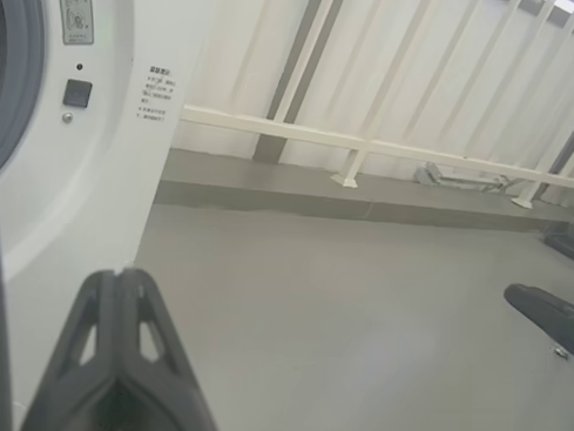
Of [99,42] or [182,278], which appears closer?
[99,42]

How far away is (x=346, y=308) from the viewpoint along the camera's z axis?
4.231 ft

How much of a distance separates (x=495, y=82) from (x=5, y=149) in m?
1.797

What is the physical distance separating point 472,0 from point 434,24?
12.5 centimetres

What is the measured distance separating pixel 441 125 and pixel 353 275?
2.338 feet

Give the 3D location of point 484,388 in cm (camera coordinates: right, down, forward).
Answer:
(34.9, 31.9, 122.4)

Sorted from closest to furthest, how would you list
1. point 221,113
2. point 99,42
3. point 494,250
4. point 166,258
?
1. point 99,42
2. point 166,258
3. point 221,113
4. point 494,250

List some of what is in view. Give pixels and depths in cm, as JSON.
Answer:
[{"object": "white railing", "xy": [438, 8], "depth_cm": 168.4}, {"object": "floor", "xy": [479, 258], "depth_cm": 186.1}]

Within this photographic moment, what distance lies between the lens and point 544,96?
2140 millimetres

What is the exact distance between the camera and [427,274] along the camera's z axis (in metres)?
1.629

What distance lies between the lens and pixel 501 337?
4.753 feet

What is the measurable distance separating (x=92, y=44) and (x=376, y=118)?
1419 millimetres

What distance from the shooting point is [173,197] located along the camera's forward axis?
4.690ft

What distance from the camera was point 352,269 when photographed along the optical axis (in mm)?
1484

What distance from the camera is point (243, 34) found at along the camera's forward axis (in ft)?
4.861

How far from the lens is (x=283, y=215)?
1.641m

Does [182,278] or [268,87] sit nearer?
[182,278]

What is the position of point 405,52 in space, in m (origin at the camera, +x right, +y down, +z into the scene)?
(0.311, -0.445, 1.708)
